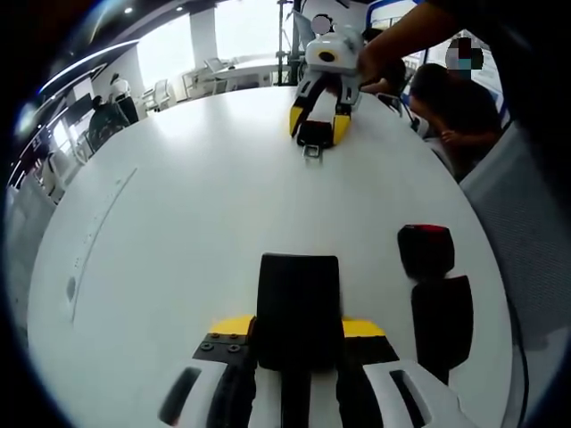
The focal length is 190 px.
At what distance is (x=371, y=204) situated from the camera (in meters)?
0.184

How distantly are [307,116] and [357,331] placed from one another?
0.931ft

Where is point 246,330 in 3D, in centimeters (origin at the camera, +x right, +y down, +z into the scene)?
(-2.5, 5.2, 8.5)

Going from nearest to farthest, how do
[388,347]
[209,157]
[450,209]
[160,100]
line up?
[388,347] → [450,209] → [209,157] → [160,100]

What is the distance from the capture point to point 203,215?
0.178 metres

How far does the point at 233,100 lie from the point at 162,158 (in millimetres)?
299

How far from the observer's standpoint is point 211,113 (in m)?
0.368

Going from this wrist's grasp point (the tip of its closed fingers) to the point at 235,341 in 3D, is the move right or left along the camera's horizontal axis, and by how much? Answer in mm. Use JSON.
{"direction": "left", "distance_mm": 31}

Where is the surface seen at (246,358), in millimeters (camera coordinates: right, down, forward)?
(-20, 54, 63)

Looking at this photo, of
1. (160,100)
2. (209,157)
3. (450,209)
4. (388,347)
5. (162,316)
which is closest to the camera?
(388,347)

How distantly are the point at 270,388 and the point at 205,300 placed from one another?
8.3 cm

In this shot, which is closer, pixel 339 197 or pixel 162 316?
pixel 162 316

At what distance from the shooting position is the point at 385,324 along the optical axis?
117 millimetres

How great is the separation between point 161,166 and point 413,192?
1.219 feet

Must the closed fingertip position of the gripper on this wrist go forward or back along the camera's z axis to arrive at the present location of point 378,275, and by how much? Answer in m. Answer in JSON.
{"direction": "forward", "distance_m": 0.024}

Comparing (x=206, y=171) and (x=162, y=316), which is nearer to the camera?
(x=162, y=316)

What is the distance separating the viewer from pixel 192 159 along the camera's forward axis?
24.3 cm

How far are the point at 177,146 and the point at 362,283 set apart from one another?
0.358m

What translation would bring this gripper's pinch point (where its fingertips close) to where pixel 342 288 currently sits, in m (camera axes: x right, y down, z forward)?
(0.032, -0.013, 0.020)

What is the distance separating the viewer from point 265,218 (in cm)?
17.5

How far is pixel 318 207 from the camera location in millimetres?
181

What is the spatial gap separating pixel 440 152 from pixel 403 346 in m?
0.895

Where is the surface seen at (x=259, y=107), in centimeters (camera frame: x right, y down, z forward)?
(-8.2, -27.7, 36.2)

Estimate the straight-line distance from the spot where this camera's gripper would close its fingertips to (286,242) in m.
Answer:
0.065

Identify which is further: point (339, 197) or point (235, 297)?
point (339, 197)

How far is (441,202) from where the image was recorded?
0.190 metres

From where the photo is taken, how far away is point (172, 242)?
0.159 m
